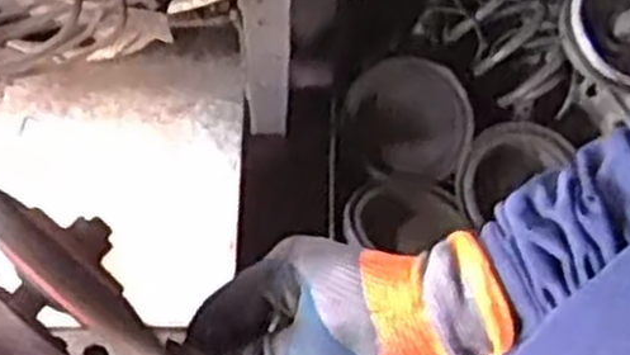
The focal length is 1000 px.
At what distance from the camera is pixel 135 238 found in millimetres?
1369

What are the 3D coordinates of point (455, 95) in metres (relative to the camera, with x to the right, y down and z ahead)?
(0.213, -0.124, 1.520)

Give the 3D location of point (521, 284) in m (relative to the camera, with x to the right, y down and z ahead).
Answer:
(0.099, 0.051, 0.476)

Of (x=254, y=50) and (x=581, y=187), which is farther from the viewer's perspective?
(x=254, y=50)

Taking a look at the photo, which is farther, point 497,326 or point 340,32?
point 340,32

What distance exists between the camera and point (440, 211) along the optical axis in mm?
1415

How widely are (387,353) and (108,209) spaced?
0.975 metres

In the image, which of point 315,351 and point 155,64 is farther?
point 155,64

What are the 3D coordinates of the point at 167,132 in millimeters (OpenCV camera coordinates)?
(-214, -65, 1455)

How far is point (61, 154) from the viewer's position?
1430 mm

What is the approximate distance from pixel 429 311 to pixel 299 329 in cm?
6.3

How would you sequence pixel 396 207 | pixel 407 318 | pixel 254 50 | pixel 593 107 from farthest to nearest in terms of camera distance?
pixel 593 107
pixel 396 207
pixel 254 50
pixel 407 318

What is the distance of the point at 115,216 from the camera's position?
4.535 feet

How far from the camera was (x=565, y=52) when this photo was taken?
1.512m

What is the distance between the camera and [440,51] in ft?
5.129

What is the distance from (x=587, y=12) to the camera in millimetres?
1469

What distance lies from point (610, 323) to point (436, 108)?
1.108 meters

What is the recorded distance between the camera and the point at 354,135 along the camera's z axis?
1493 millimetres

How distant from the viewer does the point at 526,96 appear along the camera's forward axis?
5.029 feet

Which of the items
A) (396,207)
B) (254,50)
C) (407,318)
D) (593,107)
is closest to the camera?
(407,318)

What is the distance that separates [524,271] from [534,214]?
0.028 meters

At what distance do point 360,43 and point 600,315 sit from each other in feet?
3.943

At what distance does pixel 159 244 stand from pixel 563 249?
95.2 cm
